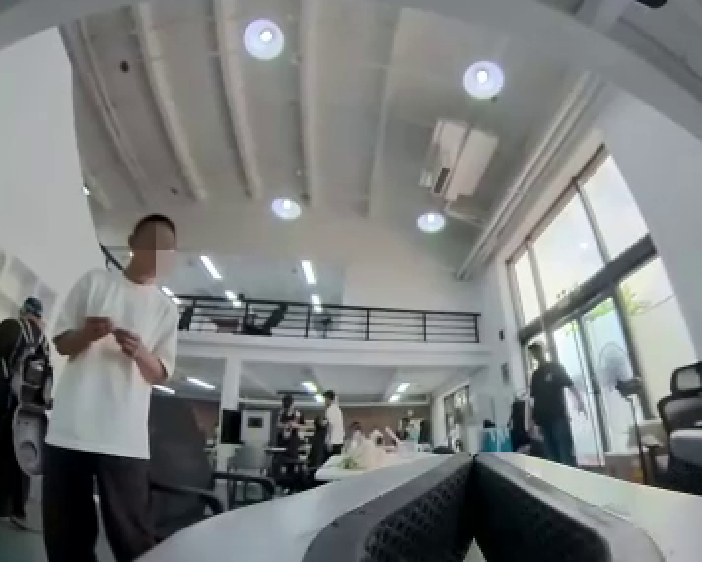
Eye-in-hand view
How much depth separates pixel (515, 50) from pixel (269, 233)? Round it. Answer in a sentence.
Measured from the camera, pixel (269, 233) sits behind pixel (515, 50) by 3.7 m.
For pixel (263, 154) and pixel (421, 40), which is farther from the camera? Answer in a sentence.
As for pixel (263, 154) and pixel (421, 40), the farther away is pixel (263, 154).
I'd like to know how much farther pixel (241, 241) is than pixel (332, 73) from where the camera is. Round it. Answer in a sentence.
Taking pixel (332, 73) as the reference, pixel (241, 241) is farther away by 2.4 m.
Could you work out the distance between pixel (421, 40) and pixel (241, 241)? Round it. Answer in a sentence.
The estimated distance from pixel (241, 241) to pixel (421, 40) is 5.2 m.
Estimate the distance from the camera to pixel (466, 229). Round it. Answer in a sentence.
Relative to the camera, pixel (466, 229) sits at a depth of 6.5 m.
